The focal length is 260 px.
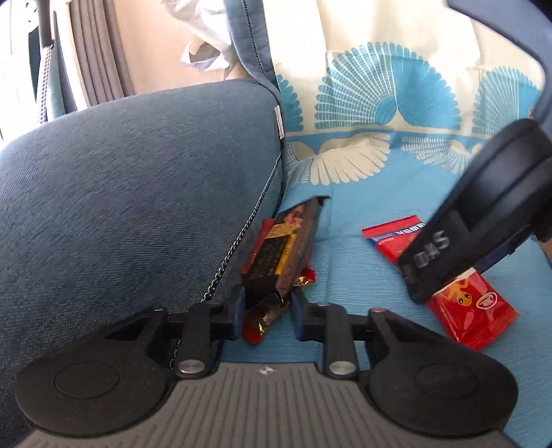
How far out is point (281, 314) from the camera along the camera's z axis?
0.568ft

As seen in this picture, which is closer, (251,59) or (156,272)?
(156,272)

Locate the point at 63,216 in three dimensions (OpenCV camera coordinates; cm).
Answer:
(-7.2, -0.5, 6.9)

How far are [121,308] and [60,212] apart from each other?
4.3cm

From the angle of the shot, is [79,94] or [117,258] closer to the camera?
[117,258]

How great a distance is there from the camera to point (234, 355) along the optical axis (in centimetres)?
15.5

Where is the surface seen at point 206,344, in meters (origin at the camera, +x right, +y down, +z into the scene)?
(-0.018, 0.034, 0.070)

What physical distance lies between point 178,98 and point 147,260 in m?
0.146

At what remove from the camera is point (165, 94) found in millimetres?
181

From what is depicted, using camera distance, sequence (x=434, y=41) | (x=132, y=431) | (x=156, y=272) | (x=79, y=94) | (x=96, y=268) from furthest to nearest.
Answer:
(x=79, y=94)
(x=434, y=41)
(x=156, y=272)
(x=96, y=268)
(x=132, y=431)

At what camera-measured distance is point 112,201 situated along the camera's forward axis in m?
0.090

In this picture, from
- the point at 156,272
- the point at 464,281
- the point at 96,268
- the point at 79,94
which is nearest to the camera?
the point at 96,268

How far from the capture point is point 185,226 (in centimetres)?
13.2

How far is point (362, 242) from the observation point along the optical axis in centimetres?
21.8

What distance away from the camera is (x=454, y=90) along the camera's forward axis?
312mm

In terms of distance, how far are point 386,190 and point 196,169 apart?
0.753 ft

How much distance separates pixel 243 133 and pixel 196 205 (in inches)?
4.69

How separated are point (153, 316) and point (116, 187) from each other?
0.055 metres

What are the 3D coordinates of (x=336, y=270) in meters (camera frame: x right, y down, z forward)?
(0.054, 0.032, 0.199)

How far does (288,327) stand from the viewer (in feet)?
0.542

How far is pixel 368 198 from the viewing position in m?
0.276

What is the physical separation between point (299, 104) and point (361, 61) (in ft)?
0.437

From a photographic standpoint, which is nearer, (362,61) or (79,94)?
(362,61)
